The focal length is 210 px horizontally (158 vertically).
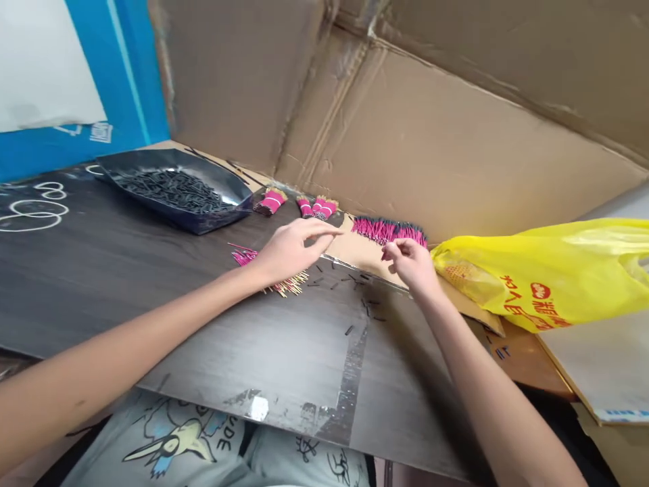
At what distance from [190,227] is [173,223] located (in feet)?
0.11

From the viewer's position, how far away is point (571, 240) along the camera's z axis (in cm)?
26.3

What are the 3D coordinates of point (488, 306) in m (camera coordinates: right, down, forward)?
(0.358, 0.181, 0.443)

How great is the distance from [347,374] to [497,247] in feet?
1.27

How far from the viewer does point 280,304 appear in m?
0.31

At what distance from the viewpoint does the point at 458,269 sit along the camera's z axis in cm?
46.0

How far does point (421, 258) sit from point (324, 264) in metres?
0.17

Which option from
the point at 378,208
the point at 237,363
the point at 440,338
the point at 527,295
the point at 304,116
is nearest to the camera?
the point at 237,363

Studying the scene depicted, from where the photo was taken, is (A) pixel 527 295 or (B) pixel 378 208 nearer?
(A) pixel 527 295

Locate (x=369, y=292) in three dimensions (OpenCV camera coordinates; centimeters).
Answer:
(8.2, 11.8, 38.8)

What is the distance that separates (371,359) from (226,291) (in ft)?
0.76

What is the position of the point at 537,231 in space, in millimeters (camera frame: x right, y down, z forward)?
(347, -27, 324)

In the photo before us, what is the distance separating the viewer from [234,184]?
1.361 feet

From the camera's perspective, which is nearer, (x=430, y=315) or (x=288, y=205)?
(x=430, y=315)

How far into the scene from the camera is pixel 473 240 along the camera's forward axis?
446 millimetres

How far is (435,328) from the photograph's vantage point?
0.27m

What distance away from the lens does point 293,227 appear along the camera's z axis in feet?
0.87

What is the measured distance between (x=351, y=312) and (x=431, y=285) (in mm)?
138

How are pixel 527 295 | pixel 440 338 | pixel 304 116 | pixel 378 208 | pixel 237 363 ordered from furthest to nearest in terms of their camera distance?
pixel 378 208 > pixel 304 116 > pixel 527 295 > pixel 440 338 > pixel 237 363

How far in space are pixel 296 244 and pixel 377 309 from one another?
0.22 metres

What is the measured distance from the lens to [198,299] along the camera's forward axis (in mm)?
221

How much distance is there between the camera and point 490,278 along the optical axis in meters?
0.43

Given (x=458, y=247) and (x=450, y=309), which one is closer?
(x=450, y=309)
